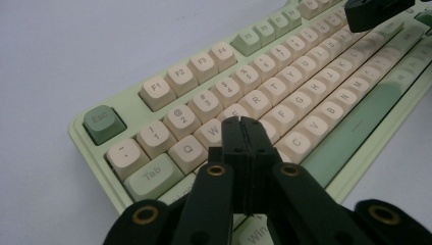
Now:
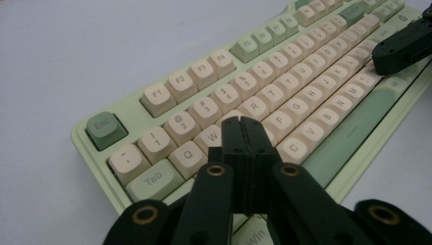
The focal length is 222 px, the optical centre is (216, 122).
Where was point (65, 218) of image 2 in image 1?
[63, 214]
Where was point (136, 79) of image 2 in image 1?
[135, 73]
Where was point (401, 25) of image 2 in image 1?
[407, 17]
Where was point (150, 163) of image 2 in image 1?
[149, 158]
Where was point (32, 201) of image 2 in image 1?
[29, 197]
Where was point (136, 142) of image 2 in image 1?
[134, 136]
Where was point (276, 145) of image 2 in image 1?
[278, 140]
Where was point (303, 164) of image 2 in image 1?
[305, 161]
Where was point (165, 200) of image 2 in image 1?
[165, 197]
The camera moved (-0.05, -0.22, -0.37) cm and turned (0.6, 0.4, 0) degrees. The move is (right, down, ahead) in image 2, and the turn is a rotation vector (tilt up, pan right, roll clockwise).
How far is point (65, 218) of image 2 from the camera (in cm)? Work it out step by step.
In image 1: (63, 214)
Lens distortion: small
Corrected for the turn = (63, 214) rotated by (-0.6, -0.4, 0) degrees = (60, 217)
Shift in x = 60 - 65 = -5 px, too small to triangulate
Depth ≈ 13.4 cm
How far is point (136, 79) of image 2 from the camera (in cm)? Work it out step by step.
In image 1: (135, 73)
Lens distortion: small
Corrected for the turn = (135, 73) rotated by (-0.6, -0.4, 0) degrees = (133, 75)
Shift in y = 75 - 79 = -4 px, too small to triangulate
Depth ≈ 20.5 cm
